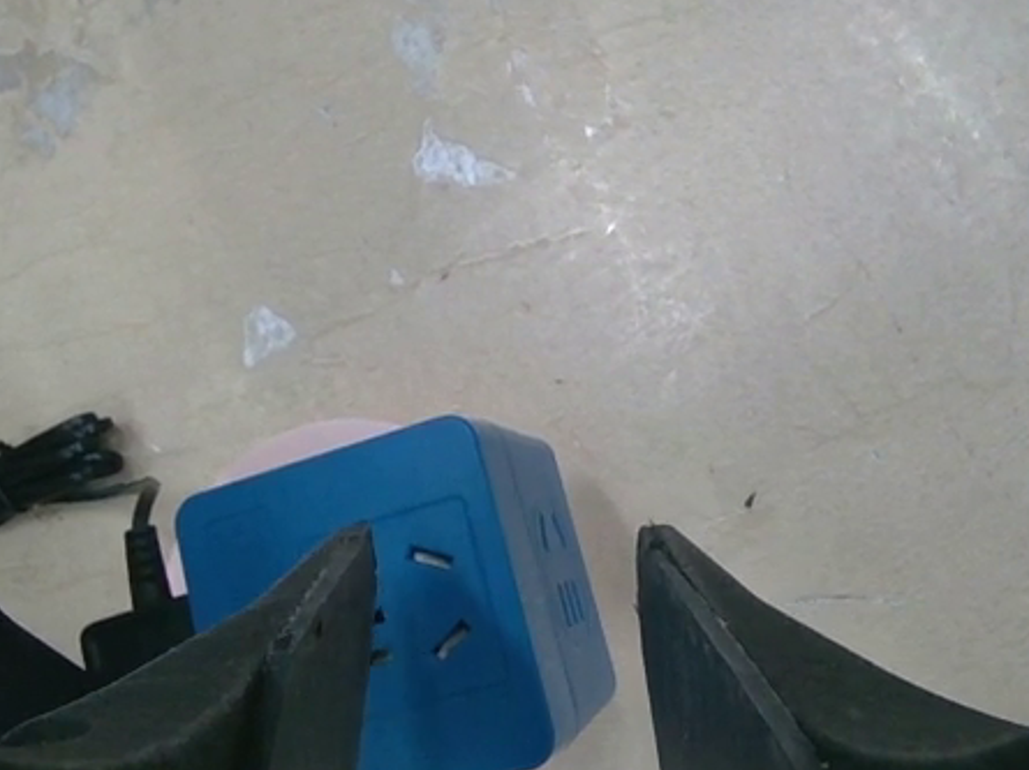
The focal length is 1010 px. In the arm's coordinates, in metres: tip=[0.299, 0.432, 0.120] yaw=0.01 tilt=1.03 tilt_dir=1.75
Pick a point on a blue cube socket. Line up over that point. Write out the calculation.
Blue cube socket: at (489, 650)
Where the gripper would land: (536, 550)
Gap right in the image ≈ -0.007 m
Gap up in the image ≈ -0.016 m
Image right, in the arm's axes = (cos(yaw), sin(yaw)) = (cos(0.01), sin(0.01)) = (1.000, 0.010)
Image up, in the arm's axes = (-sin(yaw), cos(yaw)) = (-0.010, 1.000)
Move = gap right · image right + gap up · image up = -0.007 · (1.000, 0.010) + (-0.016) · (-0.010, 1.000) = (-0.007, -0.016) m
Target = tip + move = (0.299, 0.432) + (-0.007, -0.016) = (0.292, 0.416) m
Distance to move = √((-0.007)² + (-0.016)²) = 0.017 m
Lined up before moving (within 0.02 m)? 0.017 < 0.02, so yes
